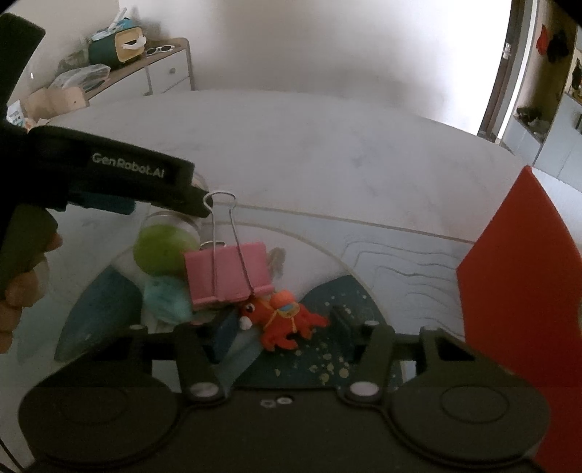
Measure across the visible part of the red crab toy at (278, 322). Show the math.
Real size ≈ 3.2 cm
Opposite edges: (261, 342), (296, 301)
Size in pixels = √((296 - 261)² + (342 - 301)²) = 54 px
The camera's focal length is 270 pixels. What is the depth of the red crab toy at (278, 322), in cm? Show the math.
Depth = focal length × real size / size in pixels = 270 × 3.2 / 54 = 16.0 cm
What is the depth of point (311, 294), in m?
0.177
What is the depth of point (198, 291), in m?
0.146
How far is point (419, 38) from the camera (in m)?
0.667
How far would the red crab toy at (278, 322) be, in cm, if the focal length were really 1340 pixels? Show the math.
Depth = focal length × real size / size in pixels = 1340 × 3.2 / 54 = 79.4 cm
